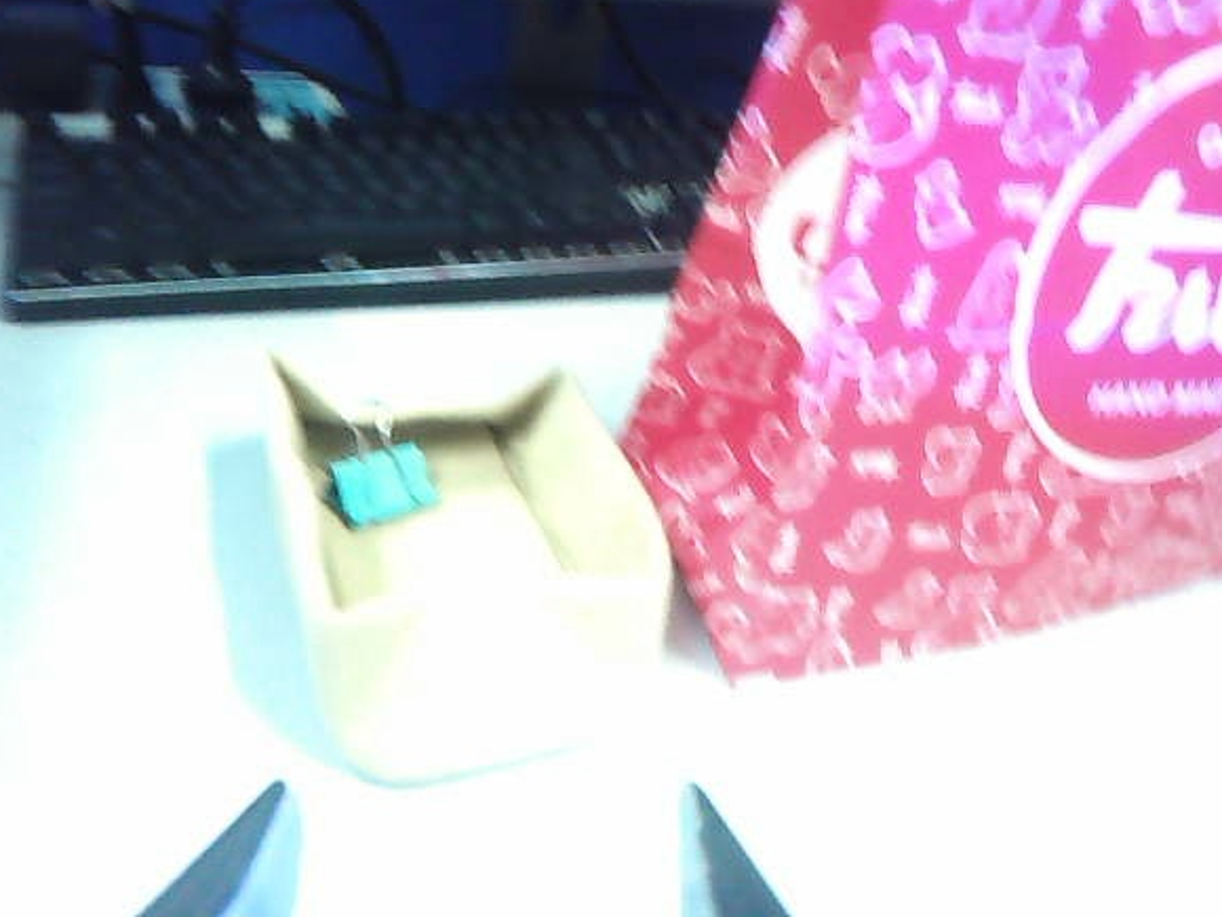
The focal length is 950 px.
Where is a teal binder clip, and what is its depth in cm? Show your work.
Location: (384, 483)
Opposite edges: (331, 486), (422, 452)
Span in pixels = √((422 - 331)² + (486 - 452)²) = 97 px
Real span ≈ 3.3 cm
Distance from the camera = focal length × real span / span in pixels = 950 × 3.3 / 97 = 32.3 cm
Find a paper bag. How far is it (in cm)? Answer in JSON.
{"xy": [932, 420], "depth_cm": 25.9}
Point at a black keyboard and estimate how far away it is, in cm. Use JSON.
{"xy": [142, 216], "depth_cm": 40.7}
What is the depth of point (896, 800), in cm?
26.9
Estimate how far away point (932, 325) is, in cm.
24.2
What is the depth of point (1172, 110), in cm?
23.4
